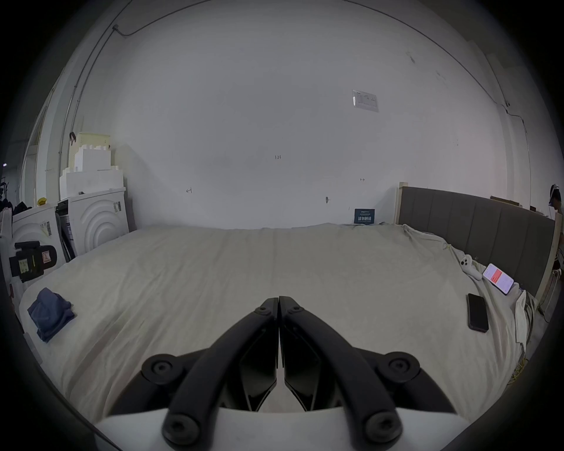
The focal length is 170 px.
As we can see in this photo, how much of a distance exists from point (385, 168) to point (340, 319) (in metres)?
1.181

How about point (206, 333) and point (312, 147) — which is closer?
point (206, 333)

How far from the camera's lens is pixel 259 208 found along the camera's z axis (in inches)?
43.41

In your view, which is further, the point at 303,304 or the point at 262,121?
the point at 262,121

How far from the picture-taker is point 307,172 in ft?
3.481

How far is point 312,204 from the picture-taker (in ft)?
3.652

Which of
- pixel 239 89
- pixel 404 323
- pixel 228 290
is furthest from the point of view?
pixel 239 89

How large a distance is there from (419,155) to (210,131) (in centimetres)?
167.2

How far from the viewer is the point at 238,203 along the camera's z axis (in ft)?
3.573

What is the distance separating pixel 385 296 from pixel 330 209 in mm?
820

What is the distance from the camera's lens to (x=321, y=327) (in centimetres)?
6.8

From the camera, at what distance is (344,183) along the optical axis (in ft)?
3.567

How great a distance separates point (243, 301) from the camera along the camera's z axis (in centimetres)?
37.7

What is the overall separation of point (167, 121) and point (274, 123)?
0.823 m

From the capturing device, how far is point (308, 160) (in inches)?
41.00

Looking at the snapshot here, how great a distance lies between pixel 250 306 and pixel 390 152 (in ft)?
4.465

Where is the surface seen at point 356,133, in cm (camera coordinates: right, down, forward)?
(52.8, -65.9, 100.0)

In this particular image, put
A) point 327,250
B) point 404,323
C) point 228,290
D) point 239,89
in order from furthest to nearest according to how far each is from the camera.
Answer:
point 239,89 > point 327,250 > point 228,290 > point 404,323

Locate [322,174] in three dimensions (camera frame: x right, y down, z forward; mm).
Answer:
(273, -343, 1068)

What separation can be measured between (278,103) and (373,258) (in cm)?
107.9

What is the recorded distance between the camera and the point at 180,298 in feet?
1.172

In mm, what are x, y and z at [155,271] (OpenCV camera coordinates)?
(-442, 157, 461)

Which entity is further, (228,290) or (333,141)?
(333,141)
